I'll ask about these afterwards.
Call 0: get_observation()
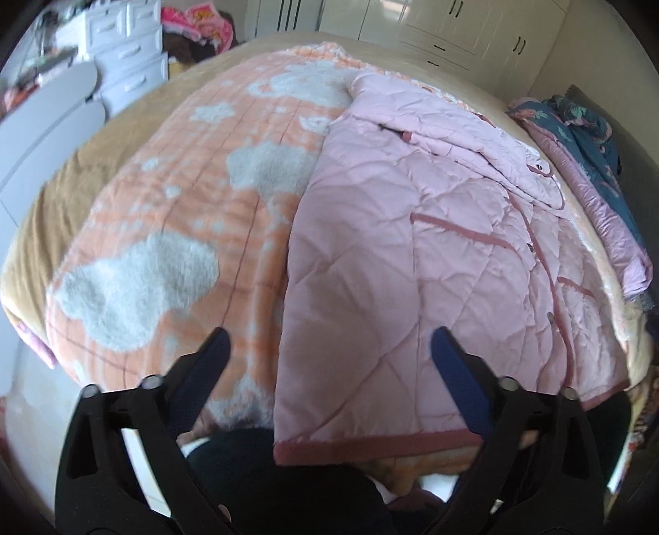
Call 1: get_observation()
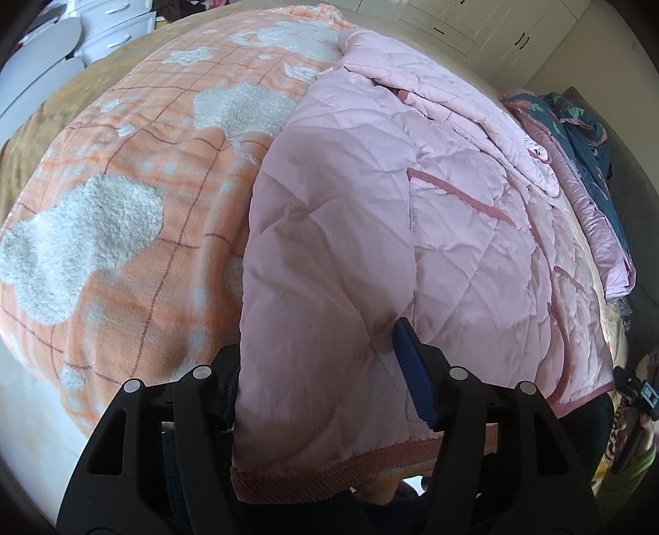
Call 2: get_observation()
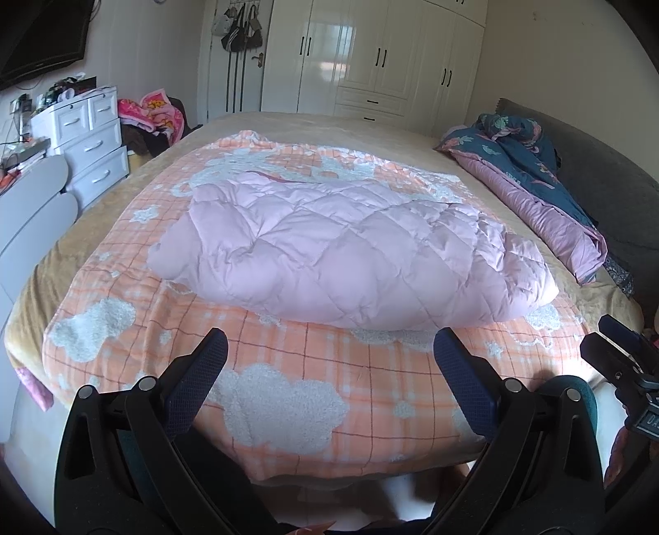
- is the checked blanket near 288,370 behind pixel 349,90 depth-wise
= no
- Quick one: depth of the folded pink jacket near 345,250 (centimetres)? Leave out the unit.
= 25.9
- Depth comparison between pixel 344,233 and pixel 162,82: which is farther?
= pixel 162,82
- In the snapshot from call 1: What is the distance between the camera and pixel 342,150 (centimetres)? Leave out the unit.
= 14.5
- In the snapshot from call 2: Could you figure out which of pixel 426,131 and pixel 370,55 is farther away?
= pixel 426,131
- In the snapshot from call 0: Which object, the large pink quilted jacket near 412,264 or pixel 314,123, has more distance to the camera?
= pixel 314,123
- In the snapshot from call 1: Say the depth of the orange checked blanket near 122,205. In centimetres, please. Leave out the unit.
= 11.0
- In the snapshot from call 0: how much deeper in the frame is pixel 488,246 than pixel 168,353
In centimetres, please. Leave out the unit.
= 8.6
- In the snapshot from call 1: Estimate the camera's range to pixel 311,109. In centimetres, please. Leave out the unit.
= 16.6
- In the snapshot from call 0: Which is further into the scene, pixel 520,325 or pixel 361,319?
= pixel 520,325
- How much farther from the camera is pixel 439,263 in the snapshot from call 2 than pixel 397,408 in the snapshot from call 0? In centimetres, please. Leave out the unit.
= 15.2
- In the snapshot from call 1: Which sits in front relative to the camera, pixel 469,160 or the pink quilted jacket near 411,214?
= pink quilted jacket near 411,214
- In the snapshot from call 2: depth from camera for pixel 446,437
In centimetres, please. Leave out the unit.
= 22.3
